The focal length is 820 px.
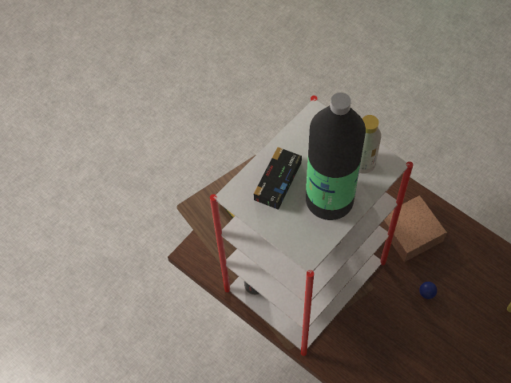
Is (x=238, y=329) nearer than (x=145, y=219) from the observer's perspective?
Yes

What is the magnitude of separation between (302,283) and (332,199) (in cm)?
24.1

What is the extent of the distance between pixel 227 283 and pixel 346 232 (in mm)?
474

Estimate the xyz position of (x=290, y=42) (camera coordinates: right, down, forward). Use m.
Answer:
(0.127, -0.546, 3.015)

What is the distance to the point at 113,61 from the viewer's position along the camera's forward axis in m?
3.00

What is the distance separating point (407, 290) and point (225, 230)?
505mm

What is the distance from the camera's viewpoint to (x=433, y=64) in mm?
2951

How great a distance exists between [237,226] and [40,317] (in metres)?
1.14

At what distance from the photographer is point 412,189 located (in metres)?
2.02

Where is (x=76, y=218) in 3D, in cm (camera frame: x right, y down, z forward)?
(-58.8, 8.8, 269.4)

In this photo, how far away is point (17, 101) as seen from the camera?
2.92 metres

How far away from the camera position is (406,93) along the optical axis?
2.89 meters

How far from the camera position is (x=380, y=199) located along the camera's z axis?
5.445ft

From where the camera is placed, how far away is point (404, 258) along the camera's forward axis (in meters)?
1.91

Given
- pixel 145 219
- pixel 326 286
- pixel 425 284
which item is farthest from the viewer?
pixel 145 219

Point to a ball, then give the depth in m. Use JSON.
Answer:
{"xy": [428, 290], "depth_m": 1.849}

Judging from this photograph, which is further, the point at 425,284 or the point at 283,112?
the point at 283,112

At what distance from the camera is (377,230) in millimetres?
1793
